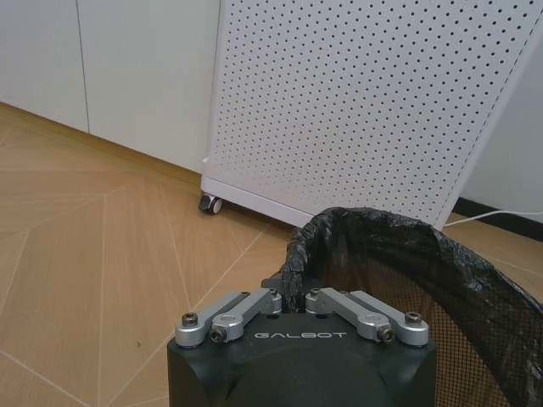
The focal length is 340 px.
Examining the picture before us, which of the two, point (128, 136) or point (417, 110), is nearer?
point (417, 110)

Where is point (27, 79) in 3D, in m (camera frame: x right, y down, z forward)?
(-0.724, -0.380, 0.973)

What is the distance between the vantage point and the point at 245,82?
2.249ft

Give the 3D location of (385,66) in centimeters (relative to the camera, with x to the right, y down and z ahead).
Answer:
(19.6, -24.7, 57.9)

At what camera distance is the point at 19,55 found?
94.5cm

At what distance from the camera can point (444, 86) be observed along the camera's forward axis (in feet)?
1.83

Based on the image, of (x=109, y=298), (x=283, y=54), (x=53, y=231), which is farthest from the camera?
(x=53, y=231)

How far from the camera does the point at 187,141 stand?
856 mm

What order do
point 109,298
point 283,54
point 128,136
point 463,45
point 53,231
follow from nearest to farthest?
point 463,45 → point 109,298 → point 283,54 → point 53,231 → point 128,136

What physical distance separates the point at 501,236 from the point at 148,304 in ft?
3.52

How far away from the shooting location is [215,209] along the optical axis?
0.85 meters

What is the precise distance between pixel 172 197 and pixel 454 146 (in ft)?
2.22

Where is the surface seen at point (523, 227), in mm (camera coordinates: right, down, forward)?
(822, 64, 1084)

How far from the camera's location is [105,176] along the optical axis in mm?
934

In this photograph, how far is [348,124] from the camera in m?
0.64

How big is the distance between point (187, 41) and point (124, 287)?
54.3cm

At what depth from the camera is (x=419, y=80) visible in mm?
568

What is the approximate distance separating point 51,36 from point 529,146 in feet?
4.57

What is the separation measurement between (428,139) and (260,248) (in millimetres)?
419

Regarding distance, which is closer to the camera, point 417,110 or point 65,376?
point 65,376

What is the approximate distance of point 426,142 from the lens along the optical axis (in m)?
0.60

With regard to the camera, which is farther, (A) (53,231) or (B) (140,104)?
(B) (140,104)

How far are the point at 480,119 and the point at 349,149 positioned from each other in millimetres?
226
